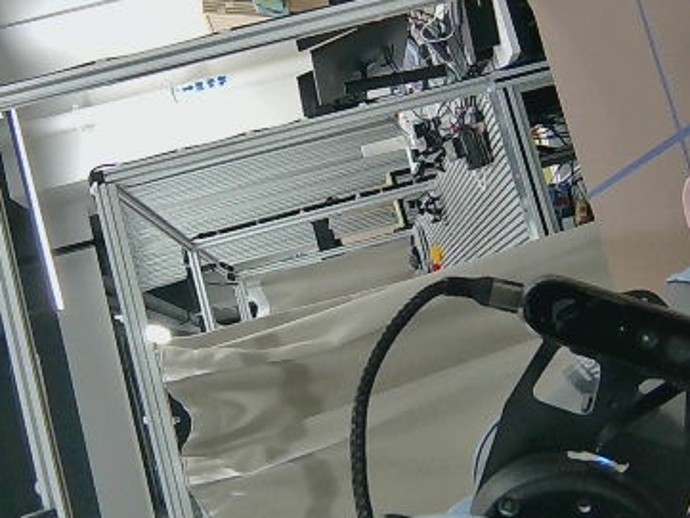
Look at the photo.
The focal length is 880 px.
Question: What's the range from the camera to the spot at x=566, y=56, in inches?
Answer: 52.0 in

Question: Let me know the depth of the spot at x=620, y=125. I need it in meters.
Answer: 1.180 m

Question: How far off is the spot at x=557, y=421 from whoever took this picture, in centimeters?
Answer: 35.8 cm

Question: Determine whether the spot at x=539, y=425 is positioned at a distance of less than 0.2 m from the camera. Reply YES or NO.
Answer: NO

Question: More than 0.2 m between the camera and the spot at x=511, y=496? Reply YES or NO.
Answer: YES

